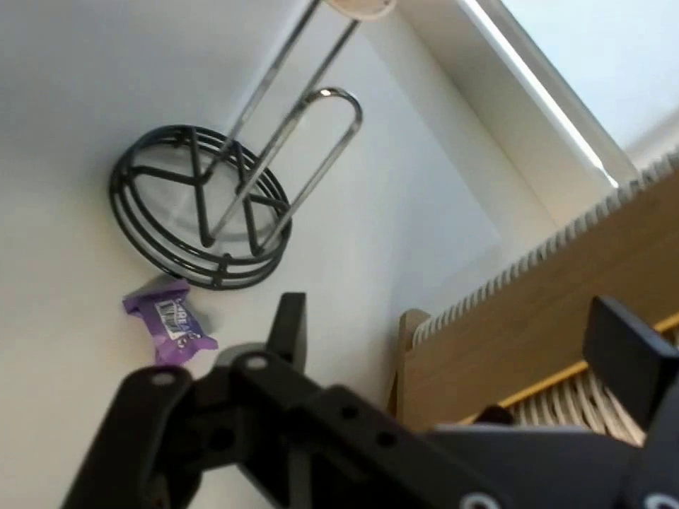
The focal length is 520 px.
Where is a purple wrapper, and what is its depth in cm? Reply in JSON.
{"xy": [156, 305], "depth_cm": 38.1}
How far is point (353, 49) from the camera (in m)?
0.901
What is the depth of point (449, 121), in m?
0.986
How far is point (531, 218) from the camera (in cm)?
96.2
